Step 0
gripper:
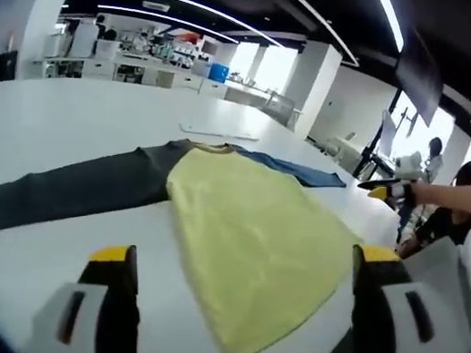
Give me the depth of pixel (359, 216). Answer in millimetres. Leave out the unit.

461

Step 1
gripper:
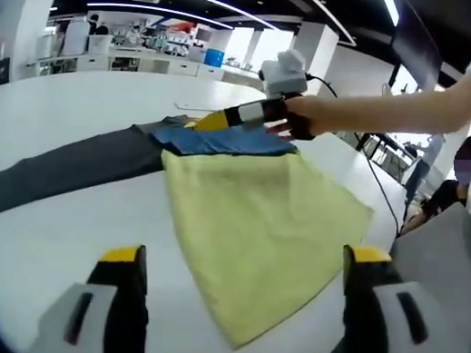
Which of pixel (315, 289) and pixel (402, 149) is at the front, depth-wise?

pixel (315, 289)

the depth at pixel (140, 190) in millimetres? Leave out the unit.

216

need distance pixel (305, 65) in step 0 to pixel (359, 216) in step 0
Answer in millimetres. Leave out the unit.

4718

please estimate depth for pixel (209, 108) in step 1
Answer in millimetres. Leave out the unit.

558

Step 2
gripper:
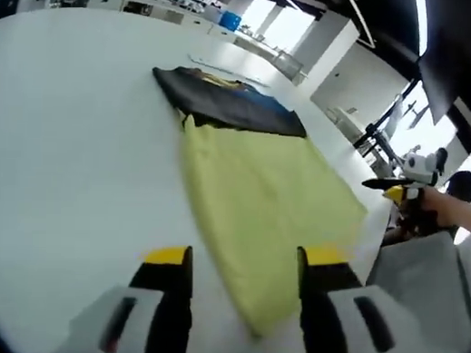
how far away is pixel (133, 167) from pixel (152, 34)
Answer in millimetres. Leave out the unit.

543

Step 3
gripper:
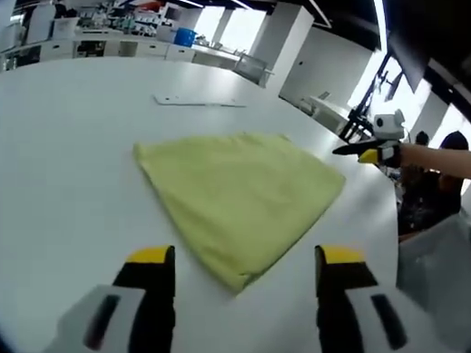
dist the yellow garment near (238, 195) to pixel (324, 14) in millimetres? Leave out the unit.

5234

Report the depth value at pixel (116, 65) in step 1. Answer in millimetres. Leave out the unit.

3403

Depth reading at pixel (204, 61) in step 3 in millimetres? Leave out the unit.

2756

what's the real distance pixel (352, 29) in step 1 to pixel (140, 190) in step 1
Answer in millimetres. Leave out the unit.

5139

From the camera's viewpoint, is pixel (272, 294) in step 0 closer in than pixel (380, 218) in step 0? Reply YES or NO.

YES.

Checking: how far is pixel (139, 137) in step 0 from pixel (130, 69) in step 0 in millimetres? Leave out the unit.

4824

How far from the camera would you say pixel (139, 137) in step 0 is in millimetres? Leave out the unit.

398

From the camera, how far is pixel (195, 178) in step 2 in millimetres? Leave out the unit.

178

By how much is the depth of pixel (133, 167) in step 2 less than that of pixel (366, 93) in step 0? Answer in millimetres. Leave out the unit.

3712

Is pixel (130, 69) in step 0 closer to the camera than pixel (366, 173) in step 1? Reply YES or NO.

NO.

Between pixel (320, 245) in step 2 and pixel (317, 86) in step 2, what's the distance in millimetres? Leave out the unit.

5017

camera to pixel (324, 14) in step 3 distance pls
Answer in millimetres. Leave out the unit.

2988

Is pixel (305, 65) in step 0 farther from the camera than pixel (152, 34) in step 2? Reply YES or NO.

YES.

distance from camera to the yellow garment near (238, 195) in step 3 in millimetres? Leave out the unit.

243

